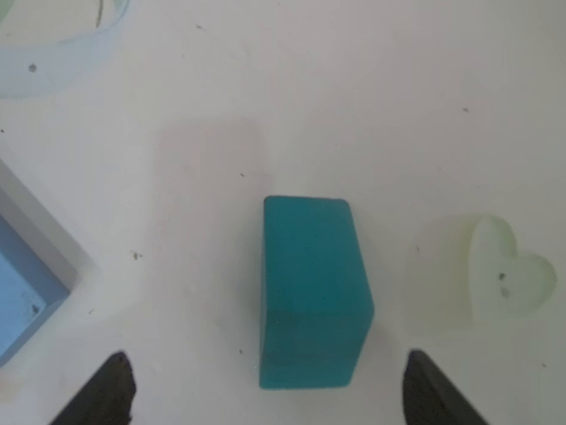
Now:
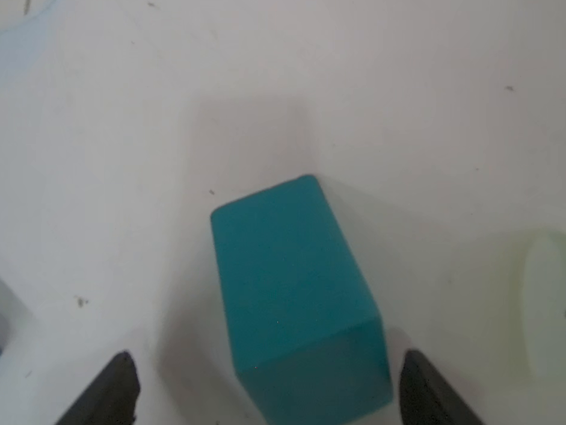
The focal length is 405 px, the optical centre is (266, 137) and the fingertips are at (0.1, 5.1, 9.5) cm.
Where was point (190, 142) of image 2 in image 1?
[228, 137]
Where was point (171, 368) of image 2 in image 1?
[206, 309]
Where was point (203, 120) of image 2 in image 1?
[237, 121]
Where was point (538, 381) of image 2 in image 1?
[476, 324]
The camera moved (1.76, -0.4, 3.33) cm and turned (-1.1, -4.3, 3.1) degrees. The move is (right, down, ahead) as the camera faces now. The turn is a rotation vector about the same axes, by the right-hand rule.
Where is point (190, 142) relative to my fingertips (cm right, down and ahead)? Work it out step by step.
In image 1: (228, 137)
Lens distortion: small
Without the rotation = (228, 137) rotated by (1.1, 4.3, -3.1) degrees = (258, 130)
Shift in x = 258 - 190 = 68 px
Pixels from centre = 258 - 266 = -8 px
Depth = (focal length * move right - pixels from centre * move ahead) / shift = (405 * 1.76 - (-8) * 3.33) / 68 = (712.8 - (-26.64)) / 68 = 739.44 / 68 = 10.9 cm
Right of the camera = (x - centre x) * depth / focal length = (190 - 266) * 10.9 / 405 = -2.0 cm
Down from the camera = (y - centre y) * depth / focal length = (142 - 137) * 10.9 / 405 = 0.1 cm
From the fingertips = (right, down, depth) - fingertips = (-2.0, 0.1, 10.9) - (0.1, 5.1, 9.5) = (-2.1, -5.0, 1.4) cm
Between the fingers? no
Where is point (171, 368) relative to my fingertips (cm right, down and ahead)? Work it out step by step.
In image 1: (206, 309)
Lens distortion: small
Without the rotation = (206, 309) rotated by (1.1, 4.3, -3.1) degrees = (246, 301)
Shift in x = 246 - 171 = 75 px
Pixels from centre = 246 - 266 = -20 px
Depth = (focal length * move right - pixels from centre * move ahead) / shift = (405 * 1.76 - (-20) * 3.33) / 75 = (712.8 - (-66.6)) / 75 = 779.4 / 75 = 10.4 cm
Right of the camera ≈ -2.5 cm
Down from the camera ≈ 5.5 cm
From the fingertips = (right, down, depth) - fingertips = (-2.5, 5.5, 10.4) - (0.1, 5.1, 9.5) = (-2.6, 0.4, 0.9) cm
Between the fingers? maybe
